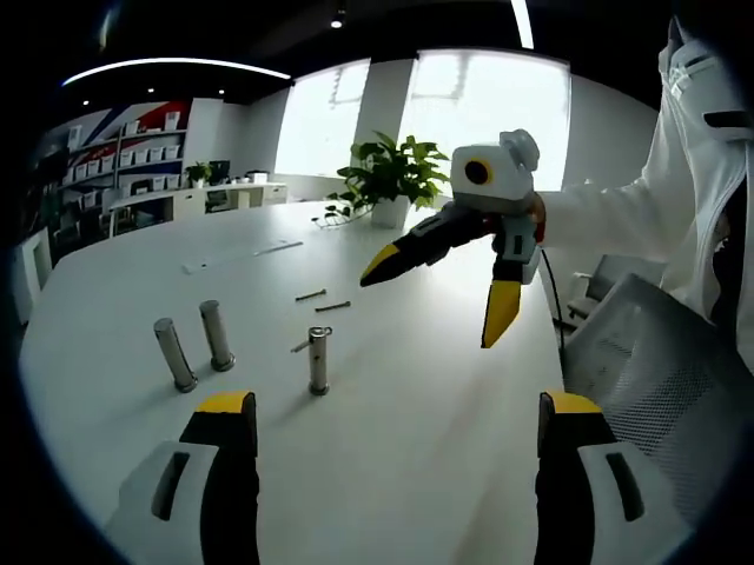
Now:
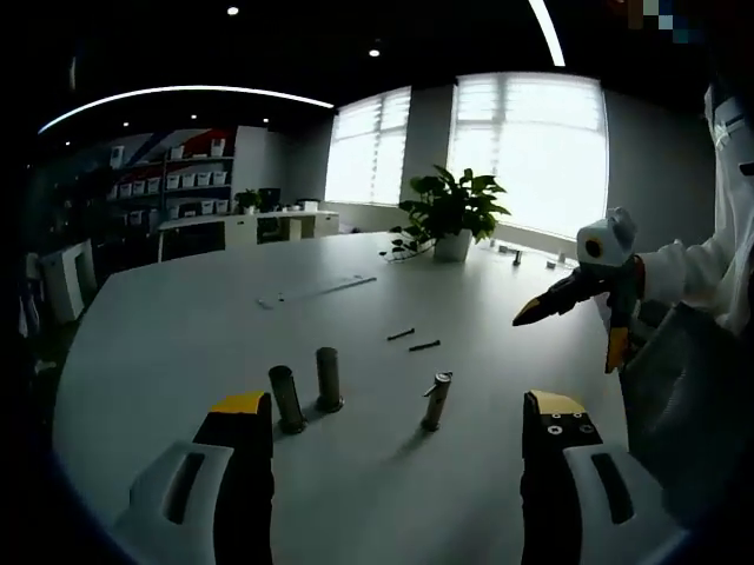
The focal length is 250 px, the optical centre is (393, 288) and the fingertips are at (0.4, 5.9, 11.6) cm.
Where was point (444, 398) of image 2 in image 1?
[323, 355]
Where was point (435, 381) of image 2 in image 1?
[309, 337]
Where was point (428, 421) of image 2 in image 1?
[313, 382]
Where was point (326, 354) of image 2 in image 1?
[208, 307]
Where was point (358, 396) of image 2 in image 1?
[252, 355]
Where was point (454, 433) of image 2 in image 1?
[345, 396]
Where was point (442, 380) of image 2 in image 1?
[315, 335]
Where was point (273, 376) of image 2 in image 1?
[157, 328]
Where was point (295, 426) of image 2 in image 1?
[183, 384]
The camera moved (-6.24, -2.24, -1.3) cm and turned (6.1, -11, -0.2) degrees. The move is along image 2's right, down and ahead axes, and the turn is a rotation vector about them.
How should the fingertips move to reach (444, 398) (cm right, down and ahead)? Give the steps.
Same point in image 1: (323, 355)
Lens distortion: too large to triangulate
Depth ~ 19.5 cm
Right of the camera ~ 4.4 cm
Down from the camera ~ 9.4 cm
From the fingertips = (right, down, depth) - fingertips = (4.4, 9.4, 19.5) - (0.4, 5.9, 11.6) = (4.0, 3.5, 7.9) cm
Would closing now pinch that exact spot? no
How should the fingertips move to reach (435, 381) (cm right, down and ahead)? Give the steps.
Same point in image 1: (309, 337)
Lens distortion: too large to triangulate
Depth ~ 19.2 cm
Right of the camera ~ 3.4 cm
Down from the camera ~ 7.7 cm
From the fingertips = (right, down, depth) - fingertips = (3.4, 7.7, 19.2) - (0.4, 5.9, 11.6) = (3.0, 1.8, 7.6) cm
Would closing now pinch that exact spot? no
